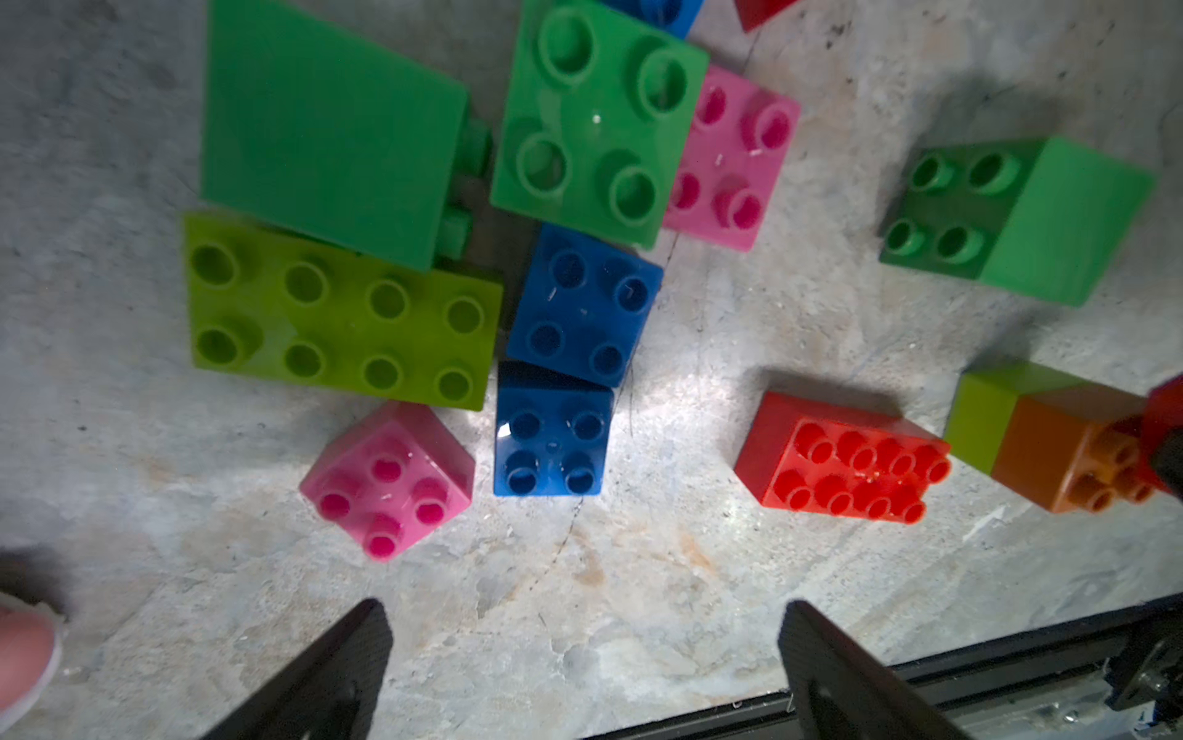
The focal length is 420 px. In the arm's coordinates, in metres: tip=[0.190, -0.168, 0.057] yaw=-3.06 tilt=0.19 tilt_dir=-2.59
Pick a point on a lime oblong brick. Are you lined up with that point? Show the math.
Lime oblong brick: at (305, 312)
Where the gripper would land: (558, 476)
Error right in the image ≈ -0.056 m
Error up in the image ≈ 0.061 m
Image right, in the arm's axes = (cos(yaw), sin(yaw)) = (cos(-3.06), sin(-3.06)) = (-0.997, -0.082)
Image up, in the arm's axes = (-sin(yaw), cos(yaw)) = (0.082, -0.997)
Move = error right · image right + error up · image up = -0.056 · (-0.997, -0.082) + 0.061 · (0.082, -0.997) = (0.061, -0.056) m
New position = tip + move = (0.190, -0.168) + (0.061, -0.056) = (0.251, -0.224) m
Length of the move = √(0.061² + (-0.056)²) = 0.083 m
Lined up (within 0.02 m)? 0.083 ≥ 0.02, so no
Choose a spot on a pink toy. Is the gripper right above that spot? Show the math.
Pink toy: at (745, 121)
Where the gripper would land: (558, 476)
Error right in the image ≈ 0.042 m
Error up in the image ≈ 0.097 m
Image right, in the arm's axes = (cos(yaw), sin(yaw)) = (cos(-3.06), sin(-3.06)) = (-0.997, -0.082)
Image up, in the arm's axes = (-sin(yaw), cos(yaw)) = (0.082, -0.997)
Move = error right · image right + error up · image up = 0.042 · (-0.997, -0.082) + 0.097 · (0.082, -0.997) = (-0.034, -0.100) m
New position = tip + move = (0.190, -0.168) + (-0.034, -0.100) = (0.156, -0.268) m
Length of the move = √((-0.034)² + (-0.100)²) = 0.106 m
Lined up (within 0.02 m)? 0.106 ≥ 0.02, so no
